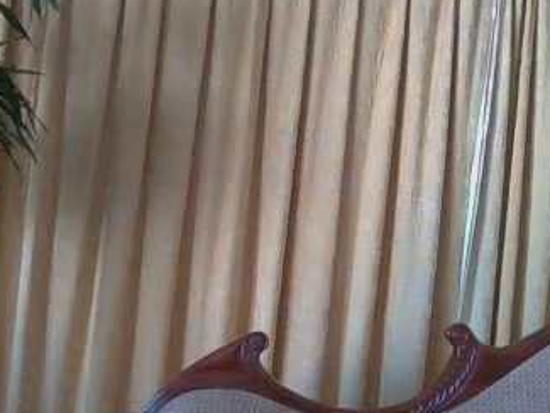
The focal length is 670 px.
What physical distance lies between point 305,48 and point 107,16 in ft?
2.36

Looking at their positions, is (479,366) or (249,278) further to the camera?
(249,278)

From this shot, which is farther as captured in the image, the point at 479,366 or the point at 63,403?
the point at 63,403

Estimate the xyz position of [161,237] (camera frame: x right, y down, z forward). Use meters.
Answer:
(-0.408, 0.114, 2.383)

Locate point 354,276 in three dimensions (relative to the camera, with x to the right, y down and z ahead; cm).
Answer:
(28.0, 25.1, 236.3)

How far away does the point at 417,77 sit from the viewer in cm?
244.2

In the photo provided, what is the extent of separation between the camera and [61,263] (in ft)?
7.73

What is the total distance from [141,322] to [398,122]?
1.16m

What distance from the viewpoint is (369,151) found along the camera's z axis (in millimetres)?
2409

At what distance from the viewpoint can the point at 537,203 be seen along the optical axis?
2.43 metres

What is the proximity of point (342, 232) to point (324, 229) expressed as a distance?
0.07 m

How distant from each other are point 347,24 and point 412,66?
0.901ft

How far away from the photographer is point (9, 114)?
6.266 feet

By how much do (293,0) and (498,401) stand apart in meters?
1.54

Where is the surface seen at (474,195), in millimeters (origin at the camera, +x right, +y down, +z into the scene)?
(703, -35, 2393)

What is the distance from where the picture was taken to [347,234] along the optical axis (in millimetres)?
2380

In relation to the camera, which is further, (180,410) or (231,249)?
(231,249)

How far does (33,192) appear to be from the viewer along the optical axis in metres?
2.38

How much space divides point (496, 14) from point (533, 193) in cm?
65.4

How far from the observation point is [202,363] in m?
1.80

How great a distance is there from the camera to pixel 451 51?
2.45 meters
